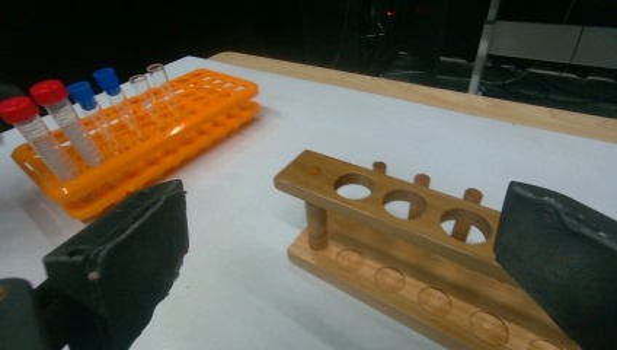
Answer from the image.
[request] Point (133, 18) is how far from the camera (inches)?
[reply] ~44 inches
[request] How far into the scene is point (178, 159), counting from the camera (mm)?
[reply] ~335 millimetres
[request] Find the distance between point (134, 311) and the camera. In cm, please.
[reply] ~6 centimetres
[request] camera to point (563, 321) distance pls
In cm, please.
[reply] ~7 centimetres
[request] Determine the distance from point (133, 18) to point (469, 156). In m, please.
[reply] ~1.26 metres
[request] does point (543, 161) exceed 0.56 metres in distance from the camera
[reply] Nope
